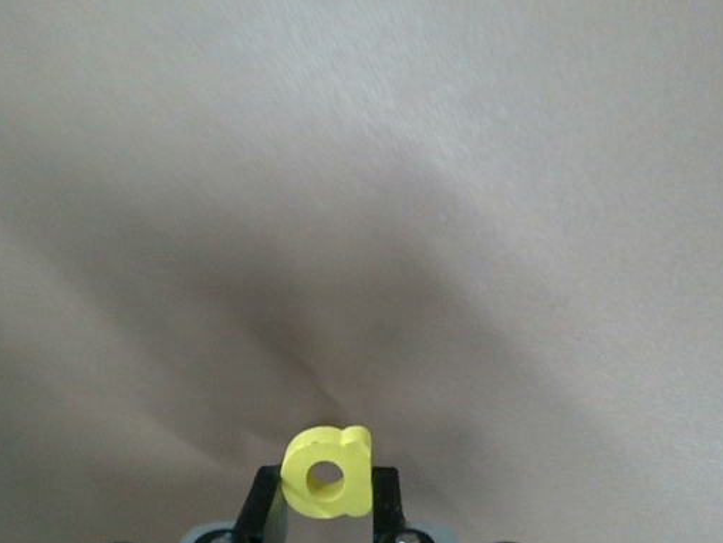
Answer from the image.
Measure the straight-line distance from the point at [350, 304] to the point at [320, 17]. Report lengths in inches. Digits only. 3.1
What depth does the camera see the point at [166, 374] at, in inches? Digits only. 6.6
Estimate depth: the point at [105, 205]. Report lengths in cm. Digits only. 15.8
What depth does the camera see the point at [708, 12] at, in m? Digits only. 0.150
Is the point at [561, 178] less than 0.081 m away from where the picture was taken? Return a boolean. false
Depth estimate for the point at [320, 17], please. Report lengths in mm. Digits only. 149
